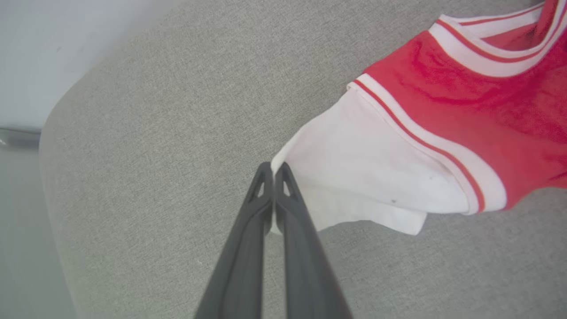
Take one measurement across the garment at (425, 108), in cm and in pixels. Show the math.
Actual size ≈ 13.8 cm
Opposite edges: (408, 42), (454, 212)
Size in pixels = √((454 - 408)² + (212 - 42)²) = 176 px
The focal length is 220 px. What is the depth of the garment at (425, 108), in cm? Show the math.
Depth = focal length · actual size / size in pixels = 220 · 13.8 / 176 = 17.2 cm
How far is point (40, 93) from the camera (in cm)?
45.0
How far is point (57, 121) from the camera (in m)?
0.273
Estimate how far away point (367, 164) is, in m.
0.150
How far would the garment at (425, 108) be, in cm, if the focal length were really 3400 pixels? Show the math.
Depth = focal length · actual size / size in pixels = 3400 · 13.8 / 176 = 266.6 cm
